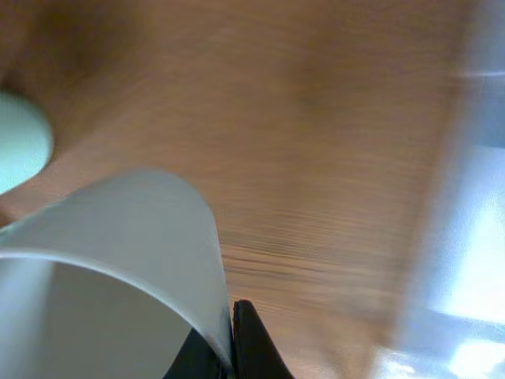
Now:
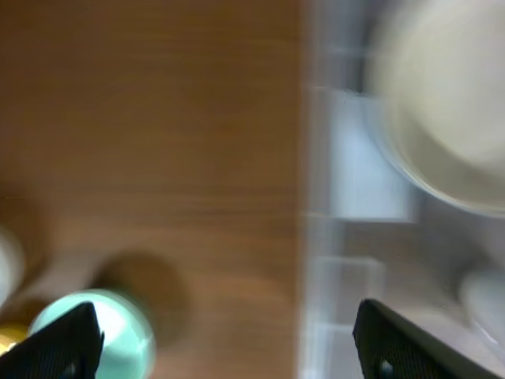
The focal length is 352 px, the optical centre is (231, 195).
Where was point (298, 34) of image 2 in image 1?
[447, 34]
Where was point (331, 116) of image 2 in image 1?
[464, 169]
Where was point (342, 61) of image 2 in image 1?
[503, 90]
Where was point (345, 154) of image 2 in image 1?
[468, 227]
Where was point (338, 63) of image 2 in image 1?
[496, 92]
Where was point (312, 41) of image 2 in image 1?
[465, 51]
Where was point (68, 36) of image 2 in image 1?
out of view
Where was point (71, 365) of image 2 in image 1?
on the gripper
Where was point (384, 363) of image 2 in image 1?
on the gripper
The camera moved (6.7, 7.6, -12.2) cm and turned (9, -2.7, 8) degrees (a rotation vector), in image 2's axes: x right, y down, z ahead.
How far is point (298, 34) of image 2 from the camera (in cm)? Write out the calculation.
Match in image 1: (447, 34)
Lens distortion: small
With the camera's turn undone = (447, 34) rotated by (-9, 2.7, -8) degrees = (436, 65)
Shift in x = 436 - 298 = 138 px
Pixels from centre = 436 - 231 = 205 px
Depth = (focal length · move right - pixels from centre · move ahead) / shift = (352 · 6.7 - 205 · (-12.2)) / 138 = (2358.4 - (-2501)) / 138 = 4859.4 / 138 = 35.2 cm
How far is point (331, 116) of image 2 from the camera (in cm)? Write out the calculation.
Match in image 1: (464, 169)
Lens distortion: small
With the camera's turn undone = (464, 169) rotated by (-9, 2.7, -8) degrees = (485, 190)
Shift in x = 485 - 331 = 154 px
Pixels from centre = 485 - 231 = 254 px
Depth = (focal length · move right - pixels from centre · move ahead) / shift = (352 · 6.7 - 254 · (-12.2)) / 154 = (2358.4 - (-3098.8)) / 154 = 5457.2 / 154 = 35.4 cm
